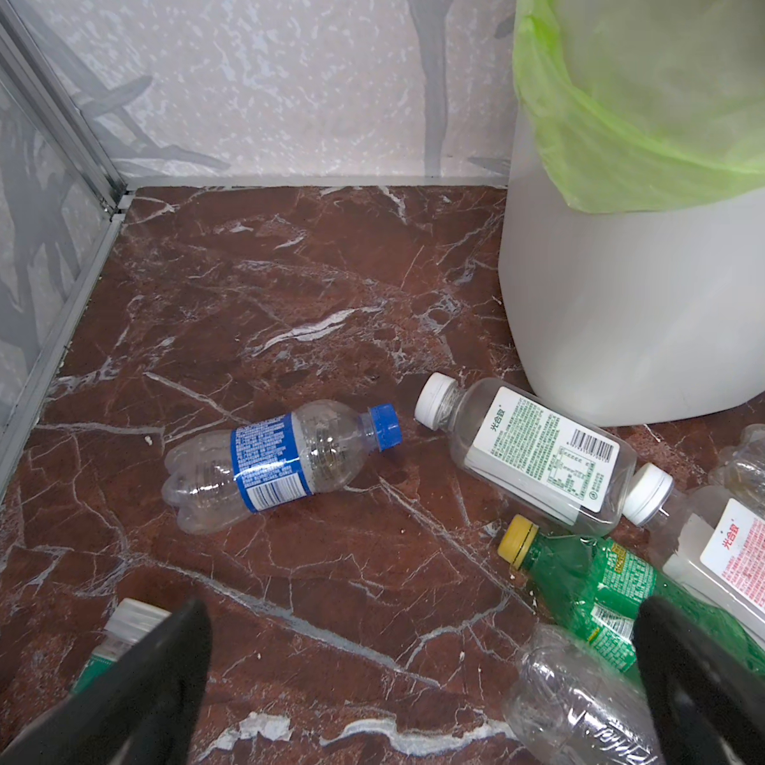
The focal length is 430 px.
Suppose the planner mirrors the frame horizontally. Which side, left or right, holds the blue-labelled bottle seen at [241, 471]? Right.
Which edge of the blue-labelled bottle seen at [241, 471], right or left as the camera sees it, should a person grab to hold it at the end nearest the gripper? Right.
